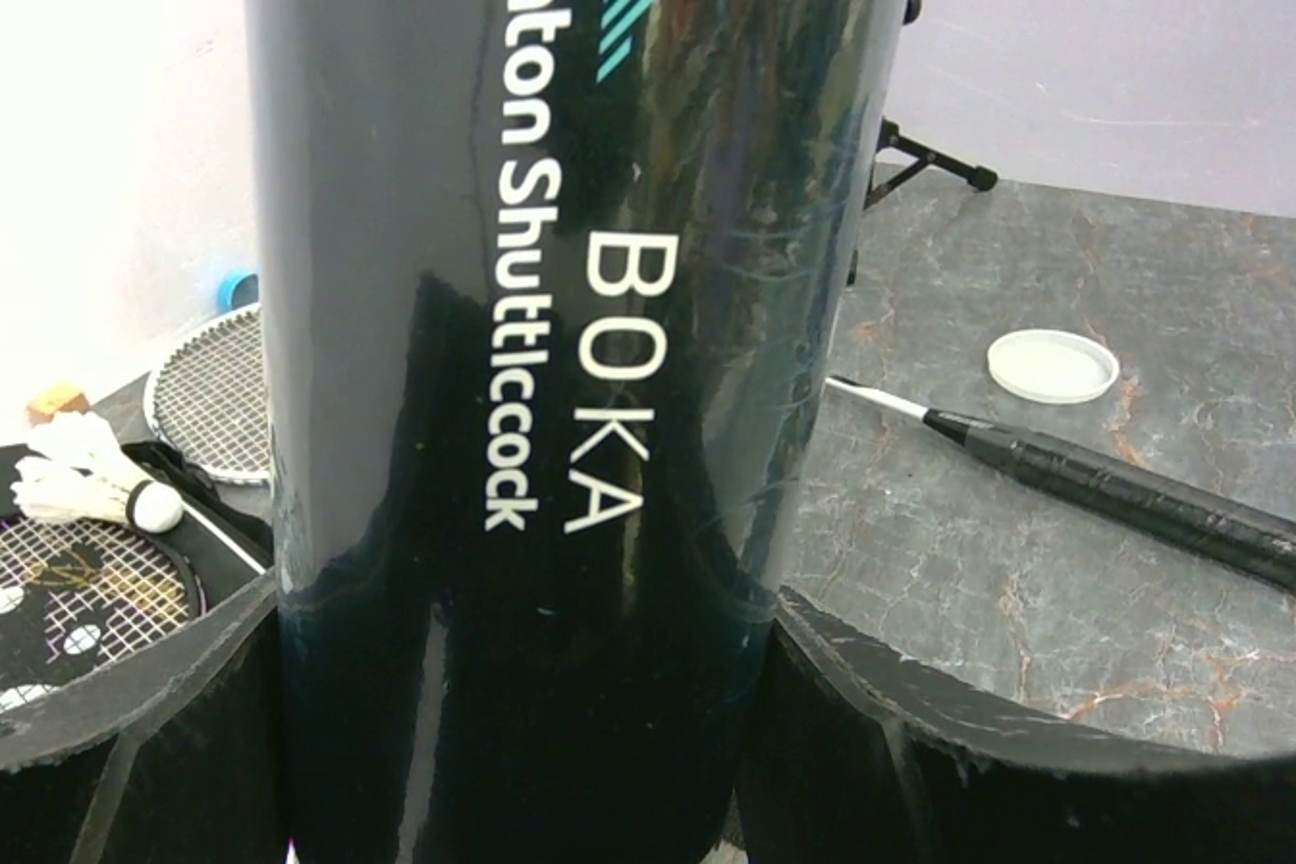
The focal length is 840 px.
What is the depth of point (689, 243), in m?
0.07
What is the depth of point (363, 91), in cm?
6.9
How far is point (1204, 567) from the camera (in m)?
0.36
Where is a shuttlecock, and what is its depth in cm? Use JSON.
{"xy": [83, 481], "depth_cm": 44.9}
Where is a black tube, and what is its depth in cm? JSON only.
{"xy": [562, 174], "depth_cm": 6.7}
